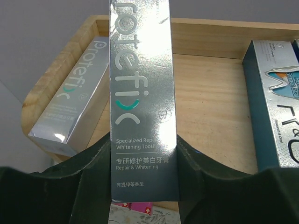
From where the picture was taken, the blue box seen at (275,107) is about 17 centimetres away.
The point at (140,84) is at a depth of 12 centimetres.
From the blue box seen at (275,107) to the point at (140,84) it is 14 centimetres.
